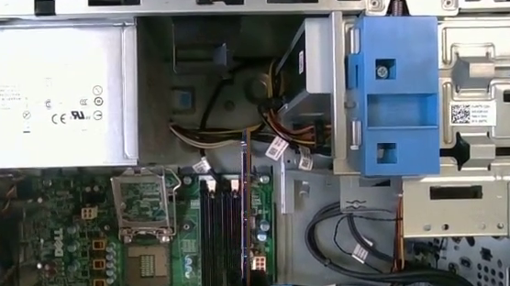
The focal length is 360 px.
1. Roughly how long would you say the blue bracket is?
8.1 centimeters
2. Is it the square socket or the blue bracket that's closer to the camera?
the blue bracket
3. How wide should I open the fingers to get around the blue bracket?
4.2 centimeters
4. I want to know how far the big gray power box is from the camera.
19.6 centimeters
